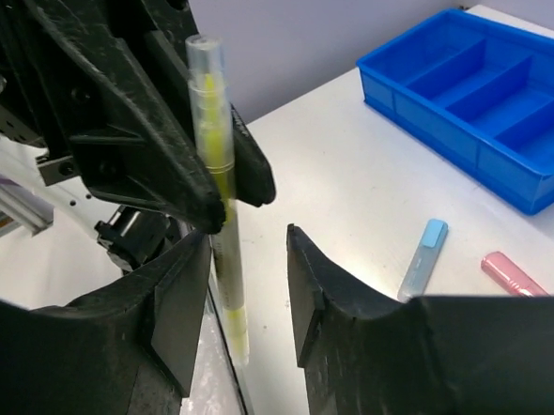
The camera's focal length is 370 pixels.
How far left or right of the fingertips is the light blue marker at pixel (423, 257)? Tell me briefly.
Probably 19.8 cm right.
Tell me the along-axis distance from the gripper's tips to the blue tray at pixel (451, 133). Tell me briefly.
Approximately 28.6 cm.
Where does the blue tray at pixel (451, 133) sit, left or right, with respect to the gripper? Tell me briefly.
I'm going with right.
